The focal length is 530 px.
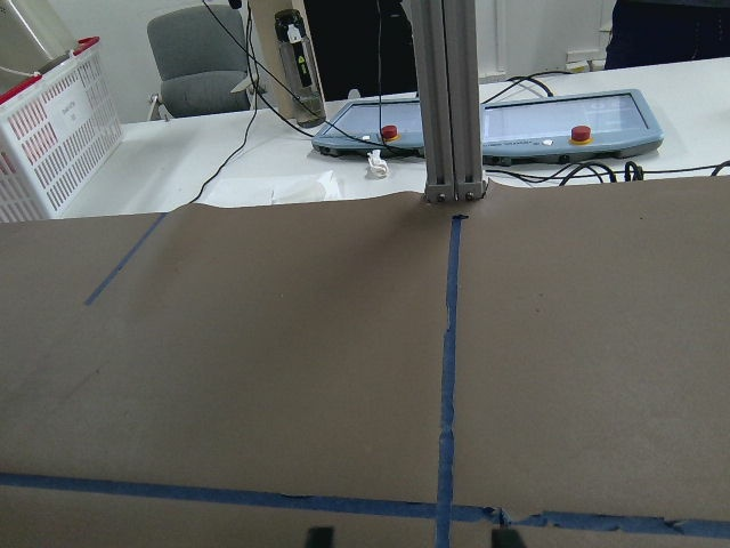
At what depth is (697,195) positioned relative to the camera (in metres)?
0.552

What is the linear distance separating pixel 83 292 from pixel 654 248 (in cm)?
60.5

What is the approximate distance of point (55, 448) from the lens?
0.423m

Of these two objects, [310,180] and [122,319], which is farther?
[310,180]

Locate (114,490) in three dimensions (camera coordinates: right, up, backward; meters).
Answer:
(-0.183, -0.158, -0.382)

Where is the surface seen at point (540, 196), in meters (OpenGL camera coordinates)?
(0.198, 0.086, -0.601)

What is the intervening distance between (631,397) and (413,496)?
16.9 cm

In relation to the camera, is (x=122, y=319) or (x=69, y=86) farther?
(x=69, y=86)

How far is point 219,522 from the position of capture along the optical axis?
0.348 metres

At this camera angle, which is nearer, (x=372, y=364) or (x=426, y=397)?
(x=426, y=397)

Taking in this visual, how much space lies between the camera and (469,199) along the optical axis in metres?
0.611

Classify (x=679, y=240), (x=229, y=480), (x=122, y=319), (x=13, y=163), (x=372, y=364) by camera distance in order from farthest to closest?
(x=13, y=163), (x=122, y=319), (x=679, y=240), (x=372, y=364), (x=229, y=480)

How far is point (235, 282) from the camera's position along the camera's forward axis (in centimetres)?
56.8

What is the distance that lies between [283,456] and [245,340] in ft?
0.452

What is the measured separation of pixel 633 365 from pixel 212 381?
0.338m

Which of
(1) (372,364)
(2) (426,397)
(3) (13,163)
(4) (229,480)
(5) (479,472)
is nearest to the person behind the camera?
(5) (479,472)

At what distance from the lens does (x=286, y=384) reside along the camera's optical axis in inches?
17.17

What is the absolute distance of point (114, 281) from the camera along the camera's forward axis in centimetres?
61.2

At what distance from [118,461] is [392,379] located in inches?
8.65

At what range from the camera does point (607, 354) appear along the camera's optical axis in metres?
0.406

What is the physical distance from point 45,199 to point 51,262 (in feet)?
1.177

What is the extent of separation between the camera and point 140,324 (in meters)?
0.535

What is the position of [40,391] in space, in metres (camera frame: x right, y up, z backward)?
(-0.299, -0.109, -0.482)
